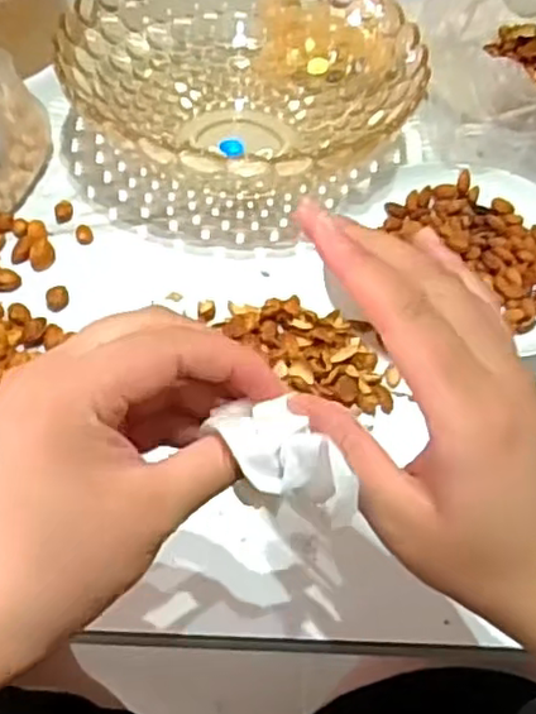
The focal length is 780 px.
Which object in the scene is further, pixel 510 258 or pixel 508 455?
pixel 510 258

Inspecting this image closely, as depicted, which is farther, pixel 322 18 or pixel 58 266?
pixel 322 18

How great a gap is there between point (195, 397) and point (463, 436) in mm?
103

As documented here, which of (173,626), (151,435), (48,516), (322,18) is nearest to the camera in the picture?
(48,516)

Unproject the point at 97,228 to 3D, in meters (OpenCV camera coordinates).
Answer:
(-0.133, -0.099, 0.628)

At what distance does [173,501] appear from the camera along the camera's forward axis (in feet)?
0.880

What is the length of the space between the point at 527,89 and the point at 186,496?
20.47 inches

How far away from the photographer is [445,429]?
0.845 ft

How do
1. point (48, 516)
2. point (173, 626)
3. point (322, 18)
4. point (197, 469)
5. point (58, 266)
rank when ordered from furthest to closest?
point (322, 18), point (58, 266), point (173, 626), point (197, 469), point (48, 516)

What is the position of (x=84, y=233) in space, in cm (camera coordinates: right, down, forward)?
(-14.1, -9.4, 61.7)

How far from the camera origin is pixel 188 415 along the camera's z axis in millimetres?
306

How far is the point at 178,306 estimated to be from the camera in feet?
1.894

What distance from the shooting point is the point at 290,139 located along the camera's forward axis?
70.5 cm

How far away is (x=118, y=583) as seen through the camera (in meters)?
0.260

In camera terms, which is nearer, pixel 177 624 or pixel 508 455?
pixel 508 455

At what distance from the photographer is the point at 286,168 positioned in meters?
0.547

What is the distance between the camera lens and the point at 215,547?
45.2cm

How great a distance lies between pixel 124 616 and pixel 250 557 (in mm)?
80

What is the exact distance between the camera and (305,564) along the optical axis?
451 millimetres

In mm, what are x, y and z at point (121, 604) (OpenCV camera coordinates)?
(-82, 139, 426)

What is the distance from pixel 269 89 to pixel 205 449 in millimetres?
516

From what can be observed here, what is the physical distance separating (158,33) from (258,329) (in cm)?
32.6

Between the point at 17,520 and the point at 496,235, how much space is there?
47.7 centimetres
